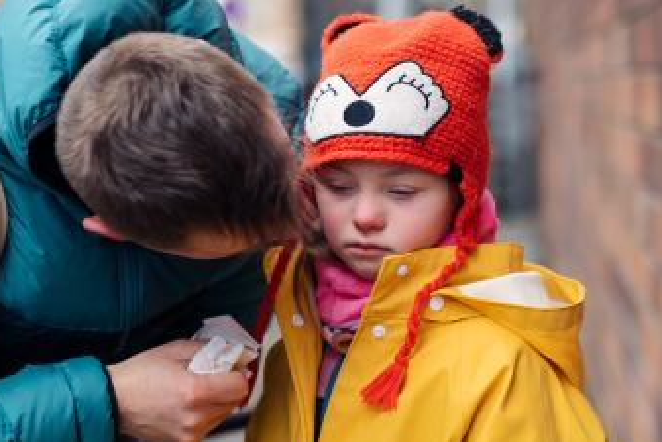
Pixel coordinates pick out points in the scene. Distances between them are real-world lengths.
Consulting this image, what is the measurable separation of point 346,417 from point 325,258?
0.28 meters

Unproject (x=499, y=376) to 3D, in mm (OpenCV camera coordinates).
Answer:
(244, 225, 1552)

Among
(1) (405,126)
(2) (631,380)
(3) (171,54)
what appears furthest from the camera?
(2) (631,380)

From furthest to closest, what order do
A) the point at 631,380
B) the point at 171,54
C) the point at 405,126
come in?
the point at 631,380, the point at 405,126, the point at 171,54

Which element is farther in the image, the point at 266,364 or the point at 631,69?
the point at 631,69

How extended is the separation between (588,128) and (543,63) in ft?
15.7

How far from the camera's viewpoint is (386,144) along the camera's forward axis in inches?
64.9

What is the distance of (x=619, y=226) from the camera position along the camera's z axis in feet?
12.3

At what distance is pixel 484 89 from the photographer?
1769 mm

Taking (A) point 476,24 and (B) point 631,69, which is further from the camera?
(B) point 631,69

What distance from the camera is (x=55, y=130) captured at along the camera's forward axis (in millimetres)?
1406

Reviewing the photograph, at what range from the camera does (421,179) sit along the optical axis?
170cm

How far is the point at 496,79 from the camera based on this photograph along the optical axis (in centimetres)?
1180

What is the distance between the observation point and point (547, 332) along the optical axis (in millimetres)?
1627

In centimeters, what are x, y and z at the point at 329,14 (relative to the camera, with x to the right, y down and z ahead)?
(-3, -283, 1441)

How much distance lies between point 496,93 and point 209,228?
33.0 ft

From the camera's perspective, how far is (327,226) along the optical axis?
1.75m

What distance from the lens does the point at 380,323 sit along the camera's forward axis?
168 cm

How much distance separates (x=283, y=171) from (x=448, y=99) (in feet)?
1.27

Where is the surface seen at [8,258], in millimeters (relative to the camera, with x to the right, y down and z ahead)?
(-485, 57, 1550)

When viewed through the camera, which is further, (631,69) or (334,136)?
(631,69)

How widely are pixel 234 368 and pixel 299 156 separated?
0.36m

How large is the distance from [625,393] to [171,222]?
2.52 metres
